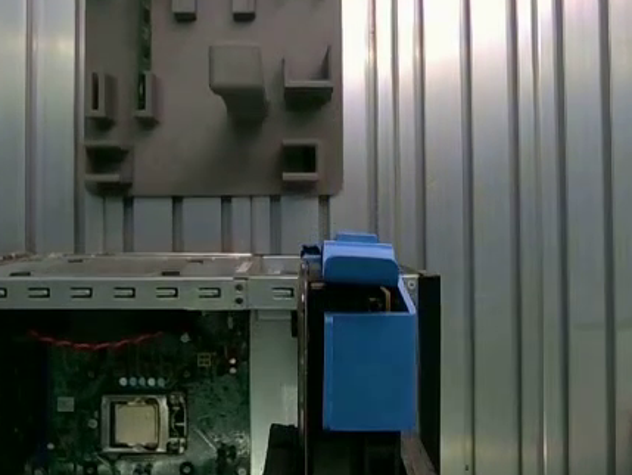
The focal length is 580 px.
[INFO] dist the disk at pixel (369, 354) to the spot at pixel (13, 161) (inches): 17.1
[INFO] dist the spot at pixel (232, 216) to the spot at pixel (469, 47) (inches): 9.5
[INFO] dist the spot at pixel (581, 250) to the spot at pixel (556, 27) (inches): 7.4
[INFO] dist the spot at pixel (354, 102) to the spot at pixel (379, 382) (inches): 15.0
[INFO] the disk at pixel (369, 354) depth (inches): 4.8
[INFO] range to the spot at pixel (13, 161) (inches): 18.2
